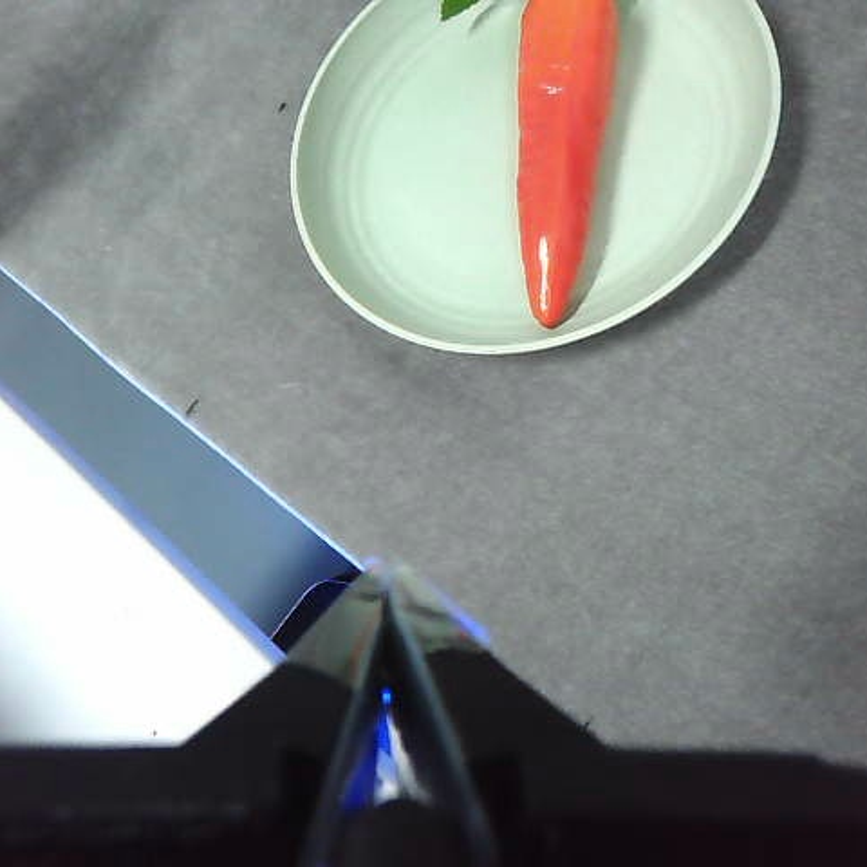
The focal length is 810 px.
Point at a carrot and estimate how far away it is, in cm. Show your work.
Location: (568, 46)
Edges: (518, 161), (599, 165)
Apparent span = √((599 − 518)² + (165 − 161)²) = 81 px
Real span ≈ 3.2 cm
Distance from the camera = focal length × real span / apparent span = 810 × 3.2 / 81 = 32.0 cm
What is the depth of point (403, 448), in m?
0.343
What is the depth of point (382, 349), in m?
0.360
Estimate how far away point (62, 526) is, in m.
0.384
